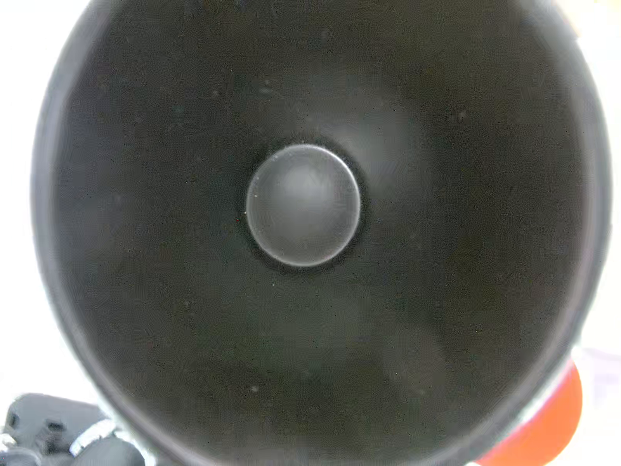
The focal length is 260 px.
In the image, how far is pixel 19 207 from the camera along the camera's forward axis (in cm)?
20.9

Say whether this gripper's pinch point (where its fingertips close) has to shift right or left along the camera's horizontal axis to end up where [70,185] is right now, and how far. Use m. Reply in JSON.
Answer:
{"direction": "left", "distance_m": 0.046}

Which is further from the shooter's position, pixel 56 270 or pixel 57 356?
pixel 57 356

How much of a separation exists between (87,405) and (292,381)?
240 millimetres

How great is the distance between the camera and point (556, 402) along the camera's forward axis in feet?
0.524

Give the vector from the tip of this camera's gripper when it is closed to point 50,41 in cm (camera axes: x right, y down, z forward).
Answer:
(-22.5, -20.8, 11.8)

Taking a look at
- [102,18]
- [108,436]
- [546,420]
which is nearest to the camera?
[102,18]

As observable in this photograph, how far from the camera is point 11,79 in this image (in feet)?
0.692

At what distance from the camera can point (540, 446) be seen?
157 millimetres

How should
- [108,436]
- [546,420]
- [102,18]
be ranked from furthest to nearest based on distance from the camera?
1. [108,436]
2. [546,420]
3. [102,18]

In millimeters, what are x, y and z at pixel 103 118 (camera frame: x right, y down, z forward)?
(-49, -25, 58)

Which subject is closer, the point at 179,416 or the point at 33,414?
the point at 179,416

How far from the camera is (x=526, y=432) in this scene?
163 millimetres

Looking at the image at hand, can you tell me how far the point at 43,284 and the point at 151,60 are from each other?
52 millimetres

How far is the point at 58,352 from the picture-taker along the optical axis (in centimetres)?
21.1

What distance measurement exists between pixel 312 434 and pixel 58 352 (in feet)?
0.872

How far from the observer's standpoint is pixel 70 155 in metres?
0.053

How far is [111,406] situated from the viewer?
0.050m

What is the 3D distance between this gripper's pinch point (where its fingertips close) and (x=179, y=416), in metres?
0.046

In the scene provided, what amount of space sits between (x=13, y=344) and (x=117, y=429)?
115 millimetres

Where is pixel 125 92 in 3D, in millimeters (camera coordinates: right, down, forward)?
(-45, -32, 60)

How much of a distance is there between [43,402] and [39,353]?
0.038 metres

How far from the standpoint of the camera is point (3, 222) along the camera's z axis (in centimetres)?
20.8

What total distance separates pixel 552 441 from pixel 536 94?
185 millimetres

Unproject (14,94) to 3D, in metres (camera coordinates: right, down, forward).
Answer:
(-0.263, -0.115, 0.211)

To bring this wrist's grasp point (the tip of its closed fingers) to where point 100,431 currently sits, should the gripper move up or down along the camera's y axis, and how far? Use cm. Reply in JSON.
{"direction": "down", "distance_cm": 10.4}

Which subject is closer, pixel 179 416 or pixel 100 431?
pixel 179 416
